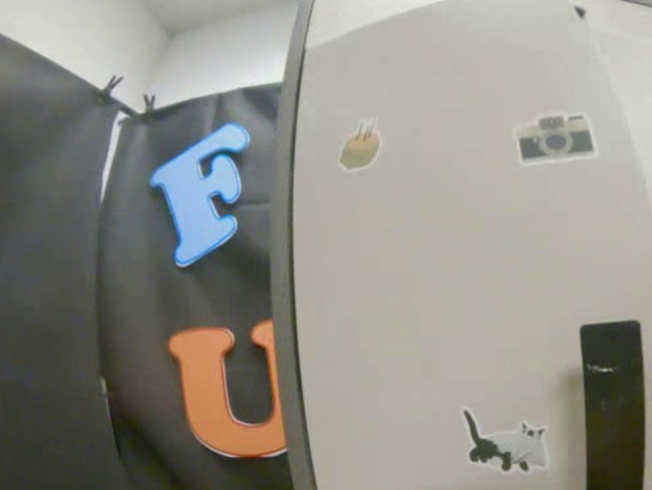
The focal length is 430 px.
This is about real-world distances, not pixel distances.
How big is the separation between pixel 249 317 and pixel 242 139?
47.9 centimetres

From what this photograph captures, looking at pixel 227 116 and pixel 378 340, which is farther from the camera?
pixel 227 116

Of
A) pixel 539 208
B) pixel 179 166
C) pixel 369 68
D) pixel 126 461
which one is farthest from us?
pixel 179 166

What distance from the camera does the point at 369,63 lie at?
35.3 centimetres

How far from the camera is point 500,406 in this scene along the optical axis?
22.0 cm

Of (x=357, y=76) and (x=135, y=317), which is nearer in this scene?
(x=357, y=76)

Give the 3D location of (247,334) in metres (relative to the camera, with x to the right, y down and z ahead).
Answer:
(-0.177, 0.210, 0.889)

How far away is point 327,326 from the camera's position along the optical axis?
0.946 feet

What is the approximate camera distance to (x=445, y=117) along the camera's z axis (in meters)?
0.300

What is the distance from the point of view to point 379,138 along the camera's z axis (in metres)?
0.318

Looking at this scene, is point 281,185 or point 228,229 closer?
point 281,185

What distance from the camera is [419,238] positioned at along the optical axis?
0.277 metres

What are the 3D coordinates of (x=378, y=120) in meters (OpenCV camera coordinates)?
(0.036, -0.115, 0.325)

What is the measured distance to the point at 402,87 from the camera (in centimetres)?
32.7

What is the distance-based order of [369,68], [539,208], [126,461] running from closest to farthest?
[539,208] < [369,68] < [126,461]

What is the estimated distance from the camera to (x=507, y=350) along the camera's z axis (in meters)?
0.229

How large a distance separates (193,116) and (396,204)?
3.047ft

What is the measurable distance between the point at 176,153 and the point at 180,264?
0.325m

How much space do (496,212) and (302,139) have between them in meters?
0.179

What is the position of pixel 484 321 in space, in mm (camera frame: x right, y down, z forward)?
(98, 52, 241)

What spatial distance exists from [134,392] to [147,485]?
0.251 meters

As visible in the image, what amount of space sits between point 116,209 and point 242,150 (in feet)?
1.142

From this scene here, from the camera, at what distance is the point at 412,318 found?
262mm
